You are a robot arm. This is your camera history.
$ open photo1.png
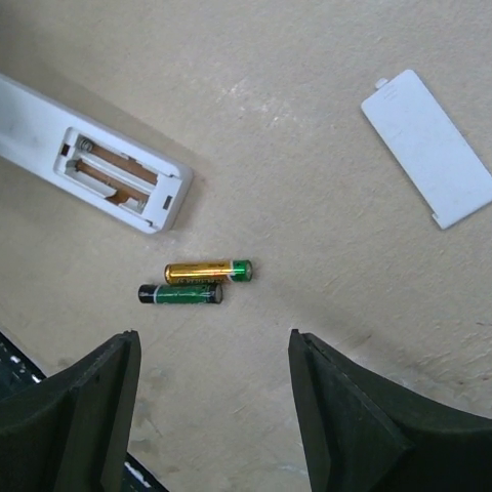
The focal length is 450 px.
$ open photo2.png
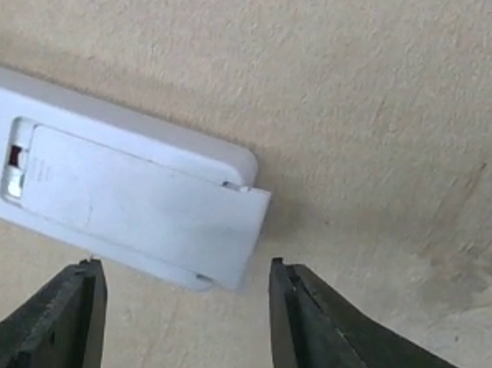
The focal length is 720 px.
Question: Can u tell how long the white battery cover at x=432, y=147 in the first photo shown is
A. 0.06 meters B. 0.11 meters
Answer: A

